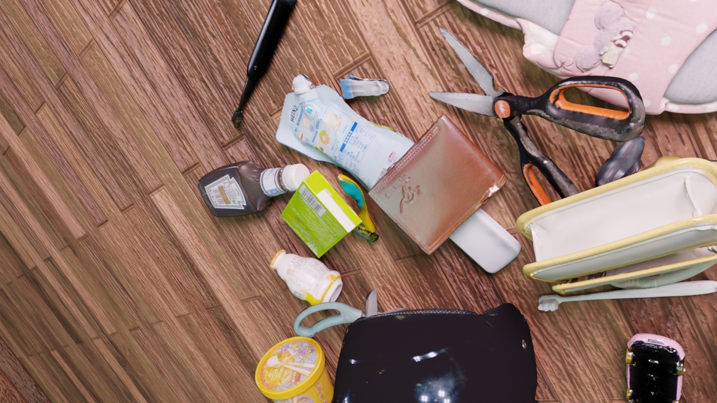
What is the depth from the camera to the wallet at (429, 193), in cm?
56.1
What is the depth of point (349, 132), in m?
0.605
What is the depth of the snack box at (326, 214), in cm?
68.2
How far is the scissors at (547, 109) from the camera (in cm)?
47.4
